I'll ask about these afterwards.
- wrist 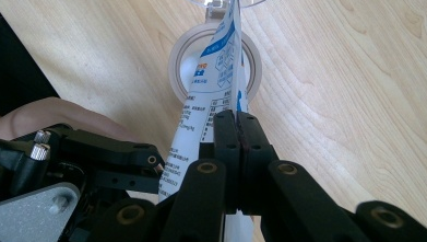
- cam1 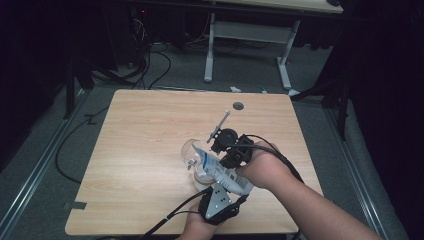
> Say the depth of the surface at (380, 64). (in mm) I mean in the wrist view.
307
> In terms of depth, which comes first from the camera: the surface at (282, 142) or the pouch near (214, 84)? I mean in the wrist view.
pouch near (214, 84)
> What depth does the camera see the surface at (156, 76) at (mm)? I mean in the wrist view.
286
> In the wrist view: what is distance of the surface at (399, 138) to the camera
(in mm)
313
